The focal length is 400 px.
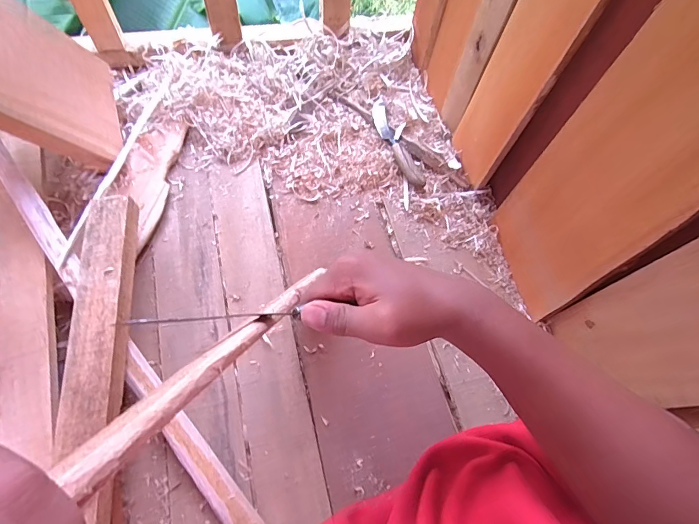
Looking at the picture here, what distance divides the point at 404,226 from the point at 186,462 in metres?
0.432

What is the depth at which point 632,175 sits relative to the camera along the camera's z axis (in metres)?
0.368

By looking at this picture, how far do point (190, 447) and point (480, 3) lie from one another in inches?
27.04

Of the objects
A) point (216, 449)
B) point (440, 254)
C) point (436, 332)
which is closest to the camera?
point (436, 332)

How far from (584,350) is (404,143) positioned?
1.368 feet

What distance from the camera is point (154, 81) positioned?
702 mm

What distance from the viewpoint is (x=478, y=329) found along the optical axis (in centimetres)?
27.5

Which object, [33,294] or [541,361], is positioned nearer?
[541,361]

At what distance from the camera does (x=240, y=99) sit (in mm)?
679

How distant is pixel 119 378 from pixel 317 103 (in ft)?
1.746

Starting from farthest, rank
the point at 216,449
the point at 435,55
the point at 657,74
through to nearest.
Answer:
the point at 435,55, the point at 216,449, the point at 657,74

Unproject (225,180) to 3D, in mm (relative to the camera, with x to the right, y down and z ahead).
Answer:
(-202, -133, 648)

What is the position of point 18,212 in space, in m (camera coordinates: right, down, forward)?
(-0.420, -0.062, 0.503)

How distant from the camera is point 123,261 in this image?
1.612 ft

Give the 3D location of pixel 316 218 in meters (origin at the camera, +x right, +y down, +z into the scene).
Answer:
(-0.052, -0.069, 0.632)

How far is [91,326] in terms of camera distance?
17.78 inches

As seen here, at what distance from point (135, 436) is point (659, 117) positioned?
42.4cm

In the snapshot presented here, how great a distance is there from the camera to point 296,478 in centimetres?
47.3

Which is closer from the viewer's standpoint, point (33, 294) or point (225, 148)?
point (33, 294)

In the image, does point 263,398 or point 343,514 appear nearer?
point 343,514

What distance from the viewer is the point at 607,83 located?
38.4 cm

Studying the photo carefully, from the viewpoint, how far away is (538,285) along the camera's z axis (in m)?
0.543

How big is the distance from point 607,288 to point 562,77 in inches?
9.58
